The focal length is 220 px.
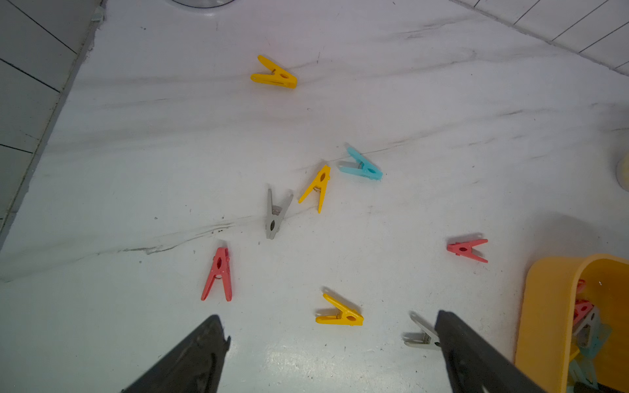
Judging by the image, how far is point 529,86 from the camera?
1.130 feet

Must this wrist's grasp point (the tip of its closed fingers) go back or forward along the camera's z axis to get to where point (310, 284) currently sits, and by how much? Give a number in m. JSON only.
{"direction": "forward", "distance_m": 0.173}

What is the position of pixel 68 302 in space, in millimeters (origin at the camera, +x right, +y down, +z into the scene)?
(-269, 104, 232)

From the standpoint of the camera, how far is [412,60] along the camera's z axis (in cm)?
31.9

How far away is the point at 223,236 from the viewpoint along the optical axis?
0.852 feet

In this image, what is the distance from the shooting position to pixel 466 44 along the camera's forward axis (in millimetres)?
335

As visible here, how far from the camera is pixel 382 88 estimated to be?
12.14 inches

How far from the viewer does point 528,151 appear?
33.2 centimetres

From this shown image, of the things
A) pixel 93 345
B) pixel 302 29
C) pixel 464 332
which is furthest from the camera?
pixel 302 29

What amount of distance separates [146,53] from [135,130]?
3.61 inches

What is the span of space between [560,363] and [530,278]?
9.3 centimetres

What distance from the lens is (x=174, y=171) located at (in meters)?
0.259

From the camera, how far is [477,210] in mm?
310

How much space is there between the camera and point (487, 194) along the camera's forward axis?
0.315 m

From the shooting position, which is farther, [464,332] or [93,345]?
[93,345]

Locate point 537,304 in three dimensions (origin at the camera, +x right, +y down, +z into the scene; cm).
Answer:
(27.4, 12.9, 28.1)

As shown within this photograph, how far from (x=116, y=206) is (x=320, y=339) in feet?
0.900

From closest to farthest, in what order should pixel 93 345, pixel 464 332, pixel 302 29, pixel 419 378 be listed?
pixel 464 332
pixel 93 345
pixel 419 378
pixel 302 29

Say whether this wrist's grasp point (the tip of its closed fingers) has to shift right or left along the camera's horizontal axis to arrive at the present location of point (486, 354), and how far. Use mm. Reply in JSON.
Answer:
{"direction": "right", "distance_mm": 50}

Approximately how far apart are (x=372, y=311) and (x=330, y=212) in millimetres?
127

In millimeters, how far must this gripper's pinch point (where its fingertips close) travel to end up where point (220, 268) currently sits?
190

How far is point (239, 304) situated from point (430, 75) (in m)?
0.384

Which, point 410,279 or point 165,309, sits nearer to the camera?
point 165,309

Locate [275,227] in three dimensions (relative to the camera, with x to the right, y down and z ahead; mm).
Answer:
(-56, 33, 259)

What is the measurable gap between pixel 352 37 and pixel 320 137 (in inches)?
5.76

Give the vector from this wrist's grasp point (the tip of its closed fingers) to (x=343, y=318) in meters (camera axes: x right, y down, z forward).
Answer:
(0.023, 0.084, 0.164)

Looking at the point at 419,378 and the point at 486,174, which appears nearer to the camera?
the point at 419,378
